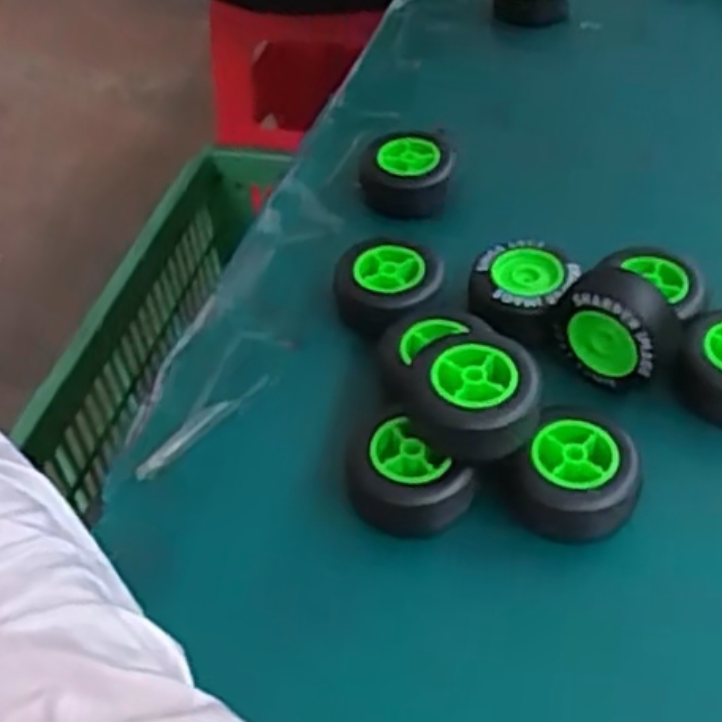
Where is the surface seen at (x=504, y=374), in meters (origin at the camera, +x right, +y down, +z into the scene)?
(0.052, 0.005, 0.362)

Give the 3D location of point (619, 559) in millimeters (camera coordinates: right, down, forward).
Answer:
(94, 72, 362)

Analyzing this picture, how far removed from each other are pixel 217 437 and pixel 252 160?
733mm

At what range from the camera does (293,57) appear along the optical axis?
141.5 cm

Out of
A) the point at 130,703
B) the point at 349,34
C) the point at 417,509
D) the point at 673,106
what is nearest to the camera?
the point at 130,703

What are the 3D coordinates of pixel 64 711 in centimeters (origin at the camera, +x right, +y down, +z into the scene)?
(-7.5, 8.9, 26.3)

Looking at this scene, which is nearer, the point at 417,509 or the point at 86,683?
the point at 86,683

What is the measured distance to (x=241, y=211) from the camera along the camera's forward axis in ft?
3.625

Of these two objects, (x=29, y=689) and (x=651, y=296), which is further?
(x=651, y=296)

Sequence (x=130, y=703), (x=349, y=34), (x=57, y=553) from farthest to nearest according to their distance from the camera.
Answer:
1. (x=349, y=34)
2. (x=57, y=553)
3. (x=130, y=703)

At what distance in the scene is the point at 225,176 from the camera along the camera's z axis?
109.6 centimetres

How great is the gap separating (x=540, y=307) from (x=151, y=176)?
1.413 metres

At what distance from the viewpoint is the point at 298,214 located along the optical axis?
51.3 cm

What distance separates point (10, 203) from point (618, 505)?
1.762 meters

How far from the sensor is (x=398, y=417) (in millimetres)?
374

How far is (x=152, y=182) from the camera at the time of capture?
1727 millimetres

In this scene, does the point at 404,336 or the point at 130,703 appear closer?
the point at 130,703

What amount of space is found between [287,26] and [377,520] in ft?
3.336

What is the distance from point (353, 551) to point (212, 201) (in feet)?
2.572

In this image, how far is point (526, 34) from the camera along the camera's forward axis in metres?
0.635

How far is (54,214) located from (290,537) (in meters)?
1.593

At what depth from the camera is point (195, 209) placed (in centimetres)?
106.3

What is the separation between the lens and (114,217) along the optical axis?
177.6cm
